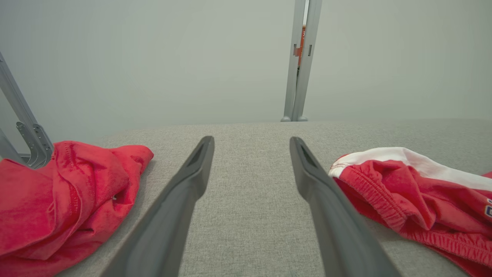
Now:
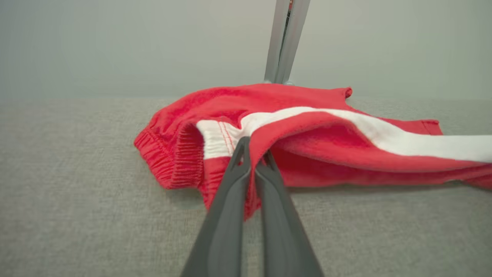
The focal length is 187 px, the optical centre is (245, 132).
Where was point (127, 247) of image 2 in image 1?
[230, 172]
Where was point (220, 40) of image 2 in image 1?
[252, 89]
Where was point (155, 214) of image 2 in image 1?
[239, 163]
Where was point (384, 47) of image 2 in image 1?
[375, 84]
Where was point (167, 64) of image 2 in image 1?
[215, 107]
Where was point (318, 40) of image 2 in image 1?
[321, 84]
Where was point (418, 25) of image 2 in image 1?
[398, 66]
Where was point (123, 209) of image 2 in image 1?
[224, 161]
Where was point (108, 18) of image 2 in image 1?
[181, 80]
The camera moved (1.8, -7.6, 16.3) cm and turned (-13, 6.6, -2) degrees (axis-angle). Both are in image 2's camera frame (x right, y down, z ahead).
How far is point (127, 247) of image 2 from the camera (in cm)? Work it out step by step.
Same point in image 1: (230, 172)
Lens distortion: small
Without the rotation = (230, 172) rotated by (13, -6.6, 2) degrees = (208, 128)
Shift in y = 128 - 247 = -119 px
Pixels from centre = 128 - 132 = -4 px
Depth = (focal length × move down - pixels from centre × move ahead) / shift = (187 × (-7.6) - (-4) × 16.3) / (-119) = (-1421.2 - (-65.2)) / (-119) = -1356 / (-119) = 11.4 cm
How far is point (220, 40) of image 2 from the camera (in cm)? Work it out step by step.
Same point in image 1: (252, 89)
Lens distortion: small
Without the rotation = (252, 89) rotated by (13, -6.6, 2) degrees = (232, 41)
Shift in x = 232 - 220 = 12 px
Pixels from centre = 232 - 245 = -13 px
Depth = (focal length × move right - pixels from centre × move ahead) / shift = (187 × 1.8 - (-13) × 16.3) / 12 = (336.6 - (-211.9)) / 12 = 548.5 / 12 = 45.7 cm
